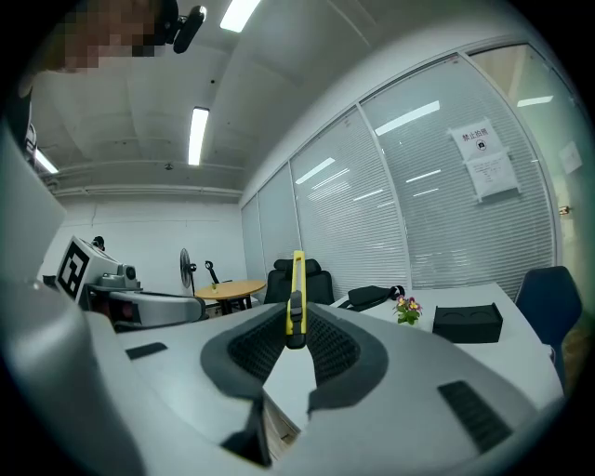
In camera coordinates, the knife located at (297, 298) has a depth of 4.5 inches.
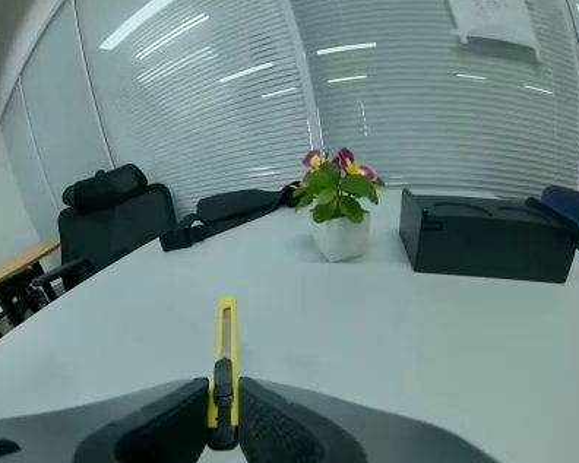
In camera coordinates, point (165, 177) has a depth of 38.0 inches.
